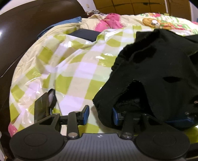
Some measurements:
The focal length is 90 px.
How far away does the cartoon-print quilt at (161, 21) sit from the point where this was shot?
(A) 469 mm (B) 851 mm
A
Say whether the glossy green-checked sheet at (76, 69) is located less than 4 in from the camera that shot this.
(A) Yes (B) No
B
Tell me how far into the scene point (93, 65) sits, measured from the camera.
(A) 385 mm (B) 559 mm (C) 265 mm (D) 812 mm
C
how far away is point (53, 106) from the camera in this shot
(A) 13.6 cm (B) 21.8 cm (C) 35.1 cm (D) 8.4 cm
B
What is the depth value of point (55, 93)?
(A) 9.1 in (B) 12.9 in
A
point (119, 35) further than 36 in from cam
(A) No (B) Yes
A
